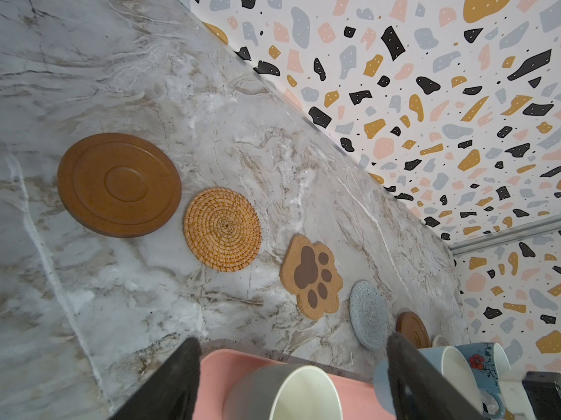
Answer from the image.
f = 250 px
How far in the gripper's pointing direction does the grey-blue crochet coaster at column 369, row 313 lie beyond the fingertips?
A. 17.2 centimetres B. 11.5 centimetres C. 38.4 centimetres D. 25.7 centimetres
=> D
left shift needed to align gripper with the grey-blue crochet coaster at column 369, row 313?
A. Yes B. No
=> B
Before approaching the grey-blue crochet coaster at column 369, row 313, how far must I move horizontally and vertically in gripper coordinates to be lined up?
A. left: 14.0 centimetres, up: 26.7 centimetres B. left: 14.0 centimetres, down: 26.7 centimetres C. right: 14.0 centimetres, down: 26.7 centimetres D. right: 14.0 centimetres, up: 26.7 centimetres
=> C
